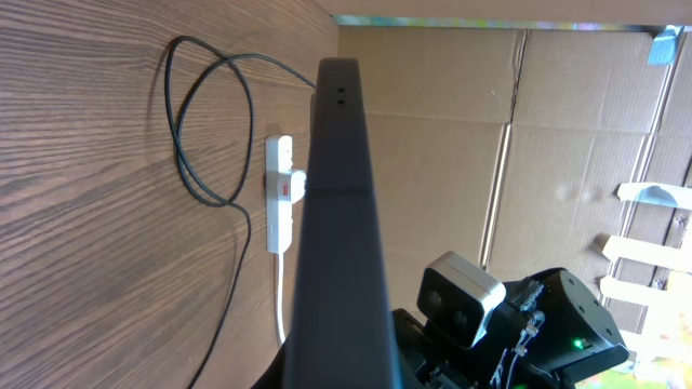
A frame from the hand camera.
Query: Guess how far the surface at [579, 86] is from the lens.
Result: approx. 0.799 metres
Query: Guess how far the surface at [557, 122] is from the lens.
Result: approx. 0.827 metres
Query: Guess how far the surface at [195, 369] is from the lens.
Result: approx. 0.451 metres
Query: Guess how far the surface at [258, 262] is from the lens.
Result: approx. 0.594 metres
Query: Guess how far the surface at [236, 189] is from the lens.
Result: approx. 0.499 metres
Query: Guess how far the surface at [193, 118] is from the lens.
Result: approx. 0.392 metres
